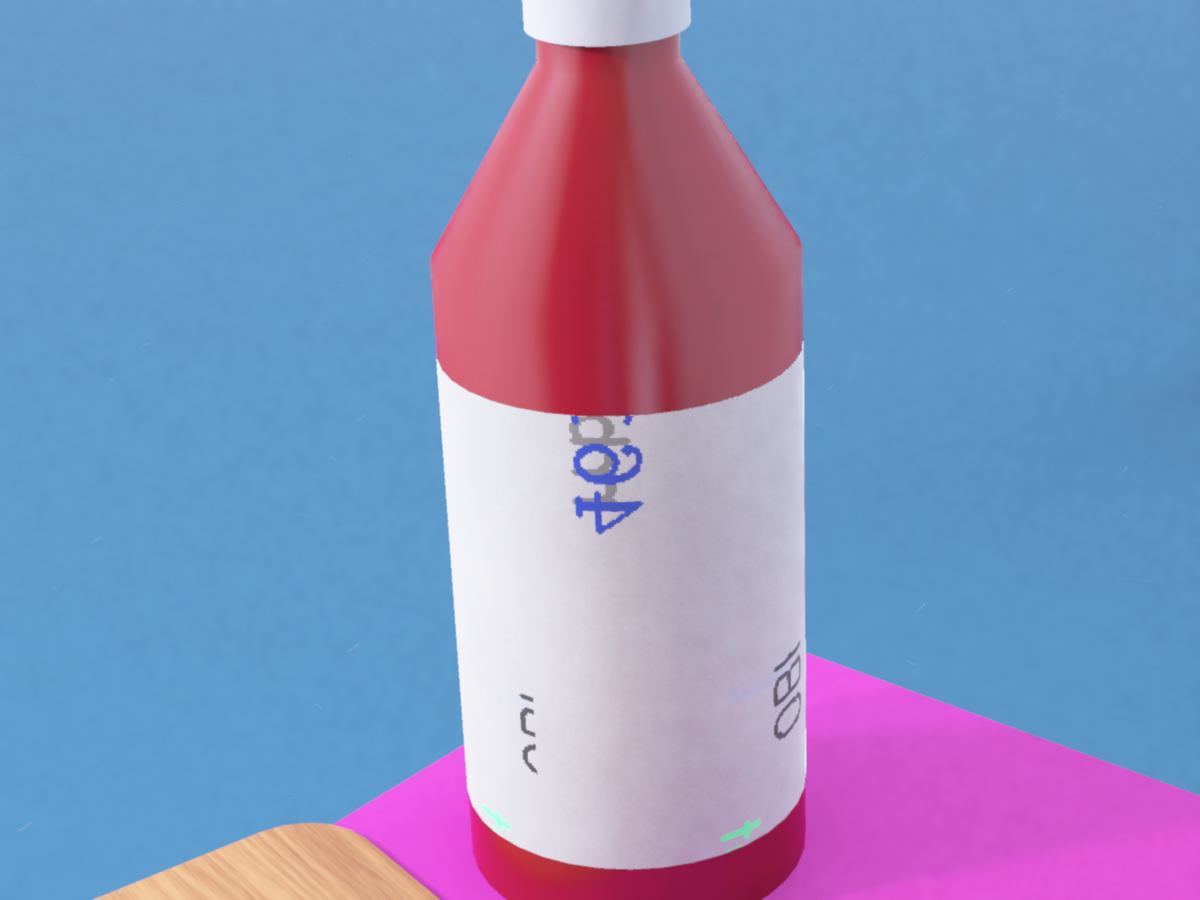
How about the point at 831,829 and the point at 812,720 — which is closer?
the point at 831,829

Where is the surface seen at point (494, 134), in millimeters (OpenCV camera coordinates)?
(-143, -427, 3334)

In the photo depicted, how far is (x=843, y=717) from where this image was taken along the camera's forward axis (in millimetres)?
555

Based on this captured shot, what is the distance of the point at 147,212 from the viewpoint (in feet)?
10.146

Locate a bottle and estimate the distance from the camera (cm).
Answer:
(625, 480), 44.3 cm

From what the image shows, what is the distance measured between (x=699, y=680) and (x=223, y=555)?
1.785 metres

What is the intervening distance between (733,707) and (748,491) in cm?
4.4

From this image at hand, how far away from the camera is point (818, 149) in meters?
3.218

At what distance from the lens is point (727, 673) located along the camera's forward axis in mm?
465

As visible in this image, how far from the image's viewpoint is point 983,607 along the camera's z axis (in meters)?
2.066

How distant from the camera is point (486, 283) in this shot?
439 mm

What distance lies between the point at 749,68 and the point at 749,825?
3.164 m

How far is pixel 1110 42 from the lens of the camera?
362.8cm

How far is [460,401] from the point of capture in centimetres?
45.4

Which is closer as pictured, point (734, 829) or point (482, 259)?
point (482, 259)

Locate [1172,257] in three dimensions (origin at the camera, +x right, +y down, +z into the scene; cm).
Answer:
(65.1, -21.9, 280.4)

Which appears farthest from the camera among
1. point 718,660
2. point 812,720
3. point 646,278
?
point 812,720

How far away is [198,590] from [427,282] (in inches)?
29.90
